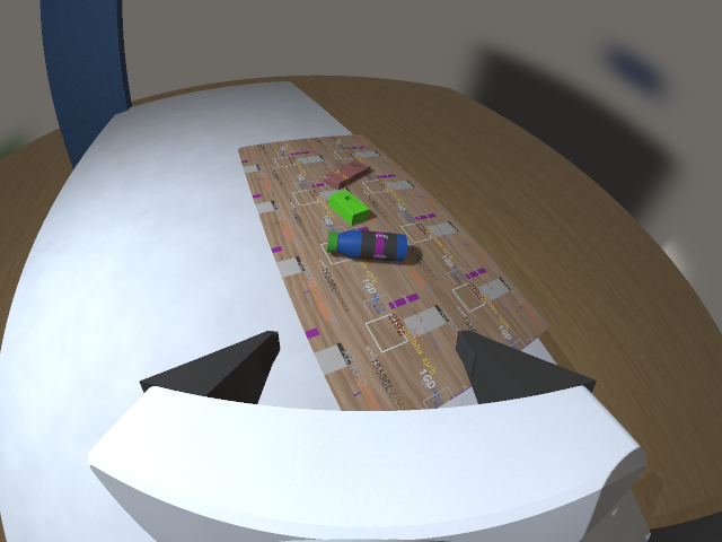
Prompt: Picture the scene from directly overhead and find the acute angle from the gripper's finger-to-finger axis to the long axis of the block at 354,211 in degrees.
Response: 50°

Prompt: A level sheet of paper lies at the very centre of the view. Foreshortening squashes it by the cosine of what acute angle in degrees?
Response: 42°

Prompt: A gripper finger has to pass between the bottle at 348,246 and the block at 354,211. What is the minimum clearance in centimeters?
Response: 4.5 centimeters

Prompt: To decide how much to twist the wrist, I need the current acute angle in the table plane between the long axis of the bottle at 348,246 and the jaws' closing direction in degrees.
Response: 4°

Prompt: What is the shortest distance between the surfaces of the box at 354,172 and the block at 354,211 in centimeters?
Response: 3.5 centimeters

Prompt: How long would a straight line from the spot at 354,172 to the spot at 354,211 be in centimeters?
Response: 14.9 centimeters

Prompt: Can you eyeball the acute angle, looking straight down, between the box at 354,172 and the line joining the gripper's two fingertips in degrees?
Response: 55°

